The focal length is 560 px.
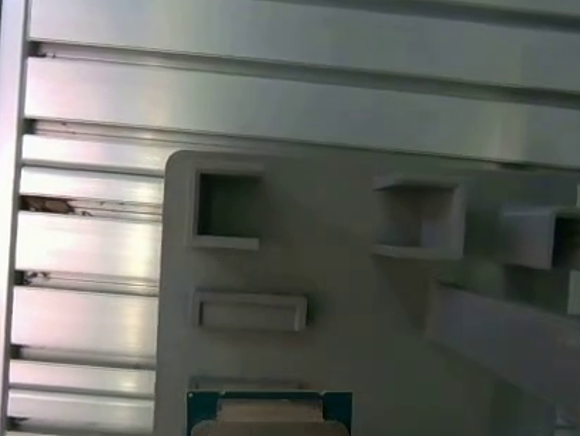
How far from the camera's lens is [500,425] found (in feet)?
1.01

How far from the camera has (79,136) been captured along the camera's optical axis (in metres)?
0.28

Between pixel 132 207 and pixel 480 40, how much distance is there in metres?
0.20

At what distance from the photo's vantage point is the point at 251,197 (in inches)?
11.37

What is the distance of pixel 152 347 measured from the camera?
0.29 metres

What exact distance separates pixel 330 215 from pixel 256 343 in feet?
0.25

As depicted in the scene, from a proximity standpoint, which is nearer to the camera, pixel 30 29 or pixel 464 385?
pixel 30 29

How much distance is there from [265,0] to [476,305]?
183 mm

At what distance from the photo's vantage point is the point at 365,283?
0.30 metres

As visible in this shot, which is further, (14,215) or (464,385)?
(464,385)

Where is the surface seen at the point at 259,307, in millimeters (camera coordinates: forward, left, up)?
(277, 15, -45)

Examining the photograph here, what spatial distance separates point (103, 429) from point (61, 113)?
0.554 feet

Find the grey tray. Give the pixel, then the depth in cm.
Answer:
[350,262], 29.5 cm

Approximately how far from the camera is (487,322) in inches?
9.32

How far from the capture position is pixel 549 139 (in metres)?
0.32

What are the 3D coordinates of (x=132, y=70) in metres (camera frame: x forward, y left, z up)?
(0.287, 0.082, 0.076)

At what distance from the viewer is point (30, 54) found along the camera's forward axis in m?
0.28

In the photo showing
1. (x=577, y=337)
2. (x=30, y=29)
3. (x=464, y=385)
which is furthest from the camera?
(x=464, y=385)
